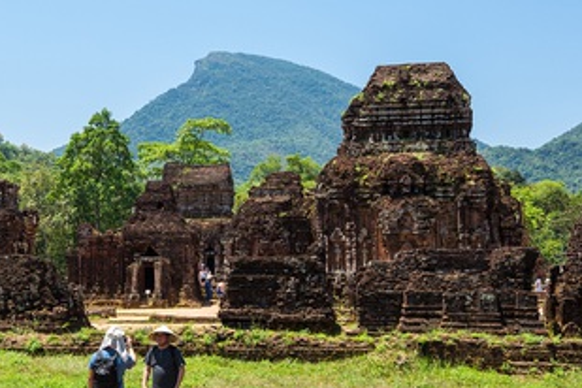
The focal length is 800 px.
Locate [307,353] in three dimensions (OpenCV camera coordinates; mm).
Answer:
(301, 3069, 15636)

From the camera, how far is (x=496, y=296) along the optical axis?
1725 centimetres

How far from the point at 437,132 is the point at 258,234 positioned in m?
11.0

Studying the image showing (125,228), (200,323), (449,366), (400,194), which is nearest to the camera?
(449,366)

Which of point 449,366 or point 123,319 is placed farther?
point 123,319

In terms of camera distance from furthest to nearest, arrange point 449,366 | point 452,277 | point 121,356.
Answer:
1. point 452,277
2. point 449,366
3. point 121,356

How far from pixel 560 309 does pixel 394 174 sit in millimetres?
11059

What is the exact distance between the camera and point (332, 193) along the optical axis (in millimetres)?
28847

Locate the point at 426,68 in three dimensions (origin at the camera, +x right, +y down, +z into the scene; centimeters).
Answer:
(564, -530, 3505)

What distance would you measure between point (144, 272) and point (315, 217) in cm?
852

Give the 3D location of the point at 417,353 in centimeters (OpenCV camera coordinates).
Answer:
(224, 288, 1498)

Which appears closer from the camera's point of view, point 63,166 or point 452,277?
point 452,277

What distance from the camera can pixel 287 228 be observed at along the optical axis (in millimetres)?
25931

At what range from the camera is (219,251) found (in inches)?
1686

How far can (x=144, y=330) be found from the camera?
17.0 metres

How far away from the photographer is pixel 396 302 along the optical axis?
1894 cm

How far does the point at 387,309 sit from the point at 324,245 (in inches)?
384

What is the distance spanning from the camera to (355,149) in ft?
110

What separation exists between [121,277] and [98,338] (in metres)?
18.1

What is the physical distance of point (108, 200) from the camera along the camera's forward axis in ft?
159

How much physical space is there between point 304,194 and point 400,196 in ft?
13.6

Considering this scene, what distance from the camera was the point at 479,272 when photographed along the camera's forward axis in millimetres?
18354
